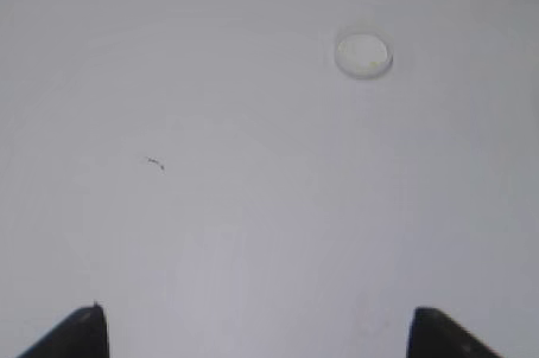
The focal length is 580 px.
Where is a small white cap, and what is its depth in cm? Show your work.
Location: (362, 50)
Edges: (335, 53), (392, 53)
Span in the image = 392 - 335 = 57 px
True span ≈ 3.9 cm
Depth = focal length * true span / span in the image = 580 * 3.9 / 57 = 39.7 cm
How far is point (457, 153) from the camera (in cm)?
36.6
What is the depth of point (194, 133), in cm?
37.6
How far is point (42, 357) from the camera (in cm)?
9.5
